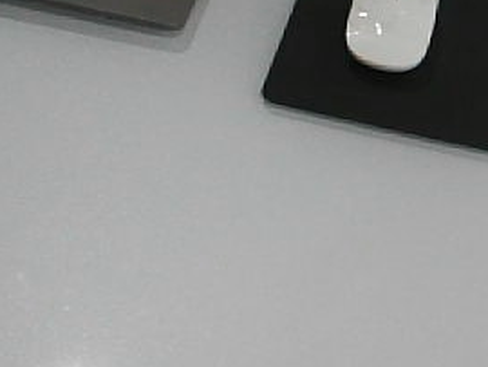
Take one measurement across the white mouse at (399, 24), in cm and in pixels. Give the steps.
Real size: about 5.8 cm
Opposite edges: (349, 12), (431, 33)
Size in the image = sqrt((431 - 349)^2 + (33 - 12)^2) = 85 px
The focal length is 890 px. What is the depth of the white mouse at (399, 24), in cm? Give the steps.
Distance from the camera = focal length * real size / size in the image = 890 * 5.8 / 85 = 60.7 cm
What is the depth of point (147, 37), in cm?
58.8
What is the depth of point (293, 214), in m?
0.507
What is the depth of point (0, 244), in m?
0.460
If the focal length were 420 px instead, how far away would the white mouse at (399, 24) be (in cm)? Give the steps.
Distance from the camera = focal length * real size / size in the image = 420 * 5.8 / 85 = 28.7 cm
